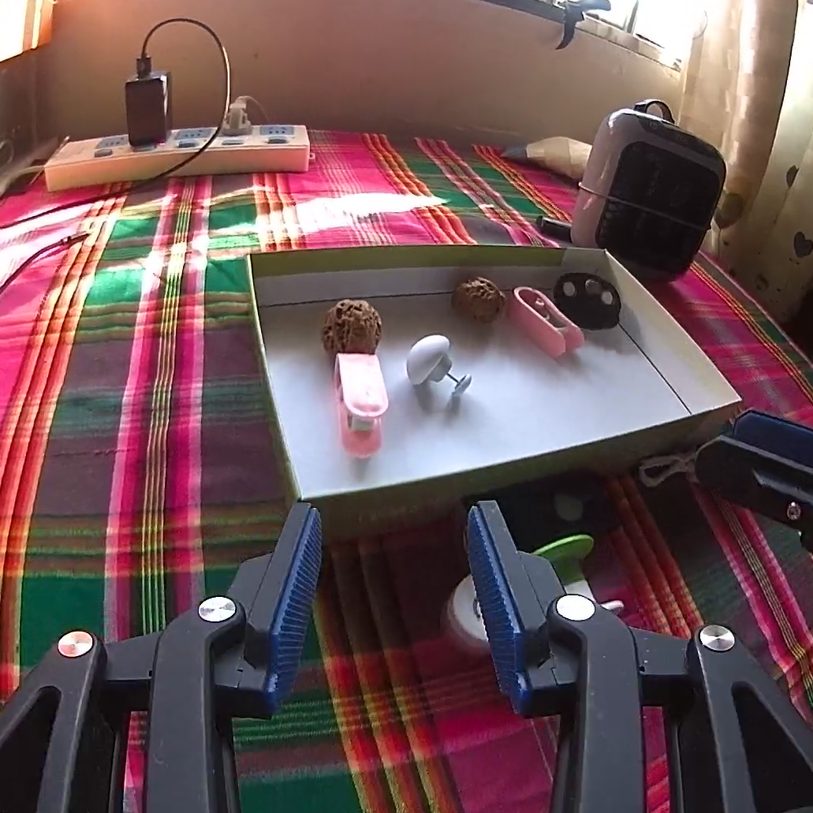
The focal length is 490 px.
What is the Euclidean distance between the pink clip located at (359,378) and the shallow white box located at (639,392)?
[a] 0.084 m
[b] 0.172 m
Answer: b
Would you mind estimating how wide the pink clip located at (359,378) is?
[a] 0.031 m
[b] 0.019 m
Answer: b
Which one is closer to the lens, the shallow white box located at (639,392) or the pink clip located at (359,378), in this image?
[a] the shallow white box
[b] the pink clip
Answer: b
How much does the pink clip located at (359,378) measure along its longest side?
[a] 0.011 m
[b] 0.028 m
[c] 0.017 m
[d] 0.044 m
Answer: d
